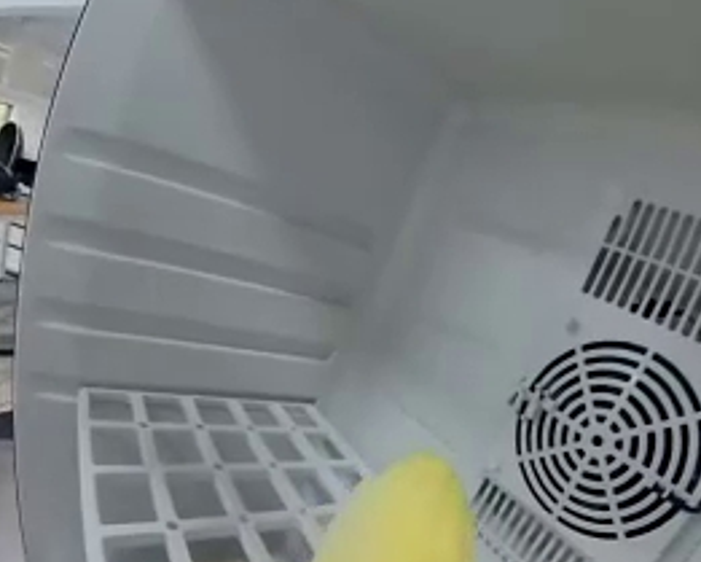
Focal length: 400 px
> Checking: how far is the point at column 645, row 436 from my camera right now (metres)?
Approximately 0.134 metres.
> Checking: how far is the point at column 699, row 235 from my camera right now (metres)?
Approximately 0.142 metres.
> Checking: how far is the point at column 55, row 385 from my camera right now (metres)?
Approximately 0.193 metres.
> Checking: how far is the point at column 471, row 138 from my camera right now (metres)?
Approximately 0.251 metres.
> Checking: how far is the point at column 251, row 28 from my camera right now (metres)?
Approximately 0.197 metres.
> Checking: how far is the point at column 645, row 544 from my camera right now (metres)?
Approximately 0.118 metres.
